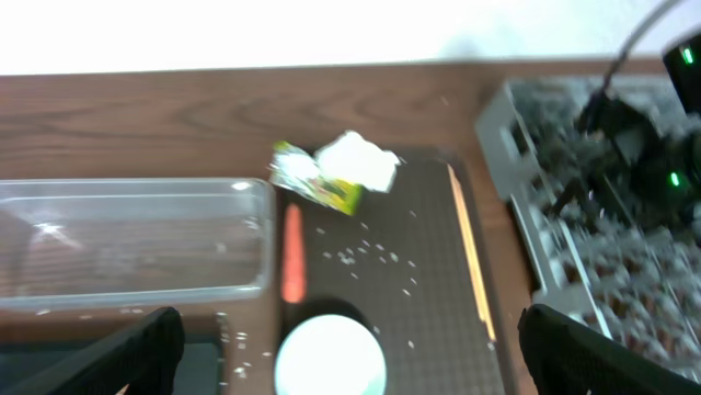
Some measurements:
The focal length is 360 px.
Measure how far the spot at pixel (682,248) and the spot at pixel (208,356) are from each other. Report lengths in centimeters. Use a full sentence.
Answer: The estimated distance from the spot at pixel (208,356) to the spot at pixel (682,248) is 72 centimeters.
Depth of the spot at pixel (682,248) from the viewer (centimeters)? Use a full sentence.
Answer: Looking through the camera, the spot at pixel (682,248) is about 56 centimeters away.
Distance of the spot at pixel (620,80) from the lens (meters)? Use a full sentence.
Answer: From the lens, the spot at pixel (620,80) is about 0.59 meters away.
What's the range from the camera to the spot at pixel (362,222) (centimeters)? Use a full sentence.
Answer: The distance between the lens and the spot at pixel (362,222) is 52 centimeters.
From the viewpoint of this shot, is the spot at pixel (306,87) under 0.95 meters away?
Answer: yep
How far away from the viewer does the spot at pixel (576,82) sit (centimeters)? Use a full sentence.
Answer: The camera is separated from the spot at pixel (576,82) by 58 centimeters.
